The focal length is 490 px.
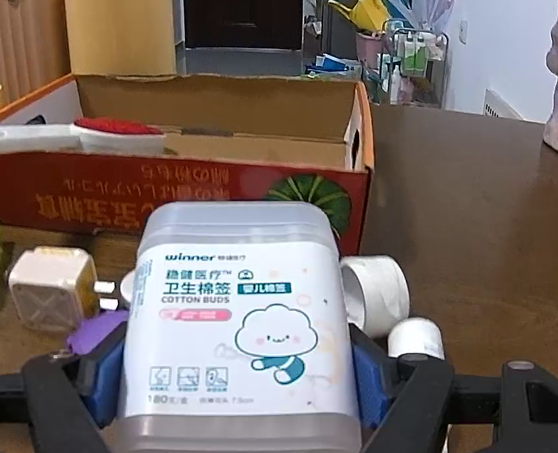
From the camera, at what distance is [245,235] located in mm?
147

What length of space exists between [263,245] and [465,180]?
0.370 metres

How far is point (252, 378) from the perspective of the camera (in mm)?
113

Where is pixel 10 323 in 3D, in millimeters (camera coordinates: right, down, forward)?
(-161, 60, 261)

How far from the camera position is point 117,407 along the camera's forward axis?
0.354ft

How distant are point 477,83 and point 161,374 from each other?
5.640 feet

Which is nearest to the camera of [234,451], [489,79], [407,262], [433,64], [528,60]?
[234,451]

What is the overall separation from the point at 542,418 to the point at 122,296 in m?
0.244

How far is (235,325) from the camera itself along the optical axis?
0.123 m

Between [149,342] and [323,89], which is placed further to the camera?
[323,89]

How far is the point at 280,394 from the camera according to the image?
0.362 feet

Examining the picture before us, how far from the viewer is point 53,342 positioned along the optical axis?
0.823 feet

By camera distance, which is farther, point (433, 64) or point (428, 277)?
point (433, 64)

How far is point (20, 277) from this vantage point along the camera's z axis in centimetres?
23.9

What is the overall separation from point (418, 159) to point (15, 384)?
1.522 ft

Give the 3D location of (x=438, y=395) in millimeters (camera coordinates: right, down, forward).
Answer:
(31, 32, 87)

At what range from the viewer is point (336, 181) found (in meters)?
0.296

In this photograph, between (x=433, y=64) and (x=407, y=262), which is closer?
(x=407, y=262)

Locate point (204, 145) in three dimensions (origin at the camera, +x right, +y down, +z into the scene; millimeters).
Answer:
(-77, -84, 499)

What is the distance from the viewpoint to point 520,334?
27.2 centimetres

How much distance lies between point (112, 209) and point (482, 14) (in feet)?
5.261

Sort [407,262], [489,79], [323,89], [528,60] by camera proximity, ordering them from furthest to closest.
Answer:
[489,79], [528,60], [323,89], [407,262]
